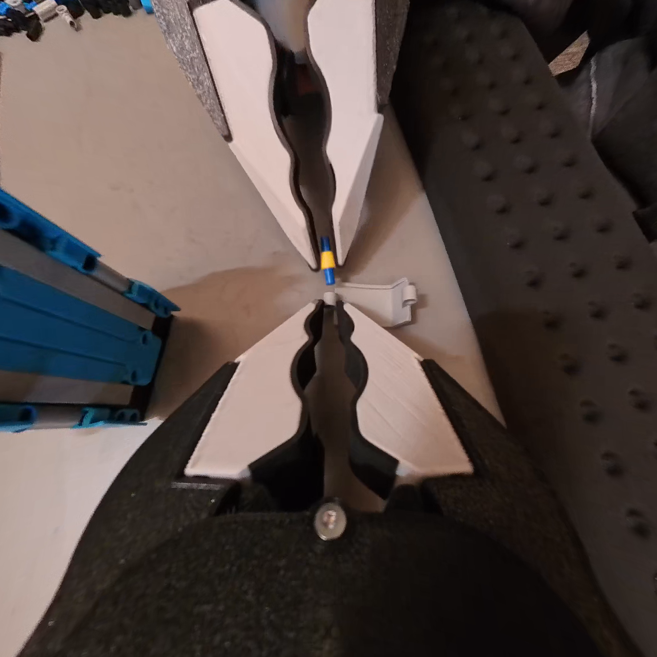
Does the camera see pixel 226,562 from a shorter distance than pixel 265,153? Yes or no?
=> yes
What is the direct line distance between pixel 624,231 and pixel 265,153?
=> 7.2 in
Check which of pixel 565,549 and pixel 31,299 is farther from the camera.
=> pixel 31,299
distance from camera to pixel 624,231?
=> 5.8 in
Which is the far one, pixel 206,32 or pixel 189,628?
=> pixel 206,32
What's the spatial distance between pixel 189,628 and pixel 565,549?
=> 2.4 in
